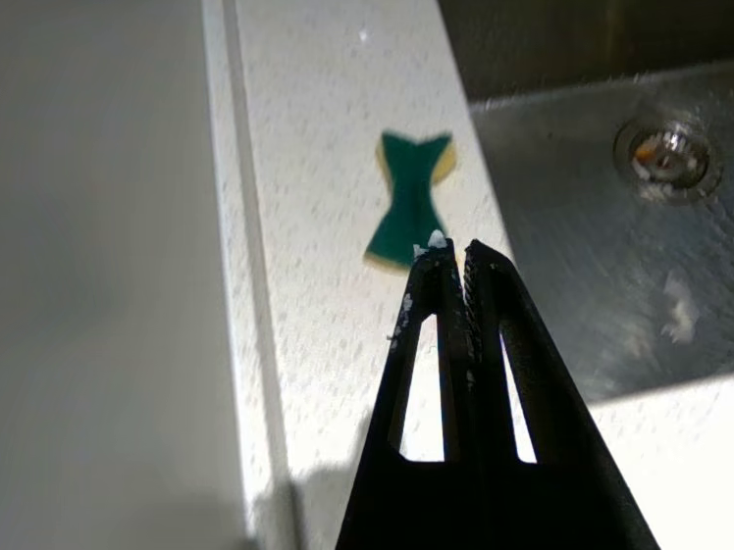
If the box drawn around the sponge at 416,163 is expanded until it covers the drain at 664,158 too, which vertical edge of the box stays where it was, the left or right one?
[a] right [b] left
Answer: b
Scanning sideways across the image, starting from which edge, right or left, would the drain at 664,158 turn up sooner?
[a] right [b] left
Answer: a
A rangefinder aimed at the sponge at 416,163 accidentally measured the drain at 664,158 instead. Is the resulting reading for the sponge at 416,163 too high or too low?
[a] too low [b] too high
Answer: b
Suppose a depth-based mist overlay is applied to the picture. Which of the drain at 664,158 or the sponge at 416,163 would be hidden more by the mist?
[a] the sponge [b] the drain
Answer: b
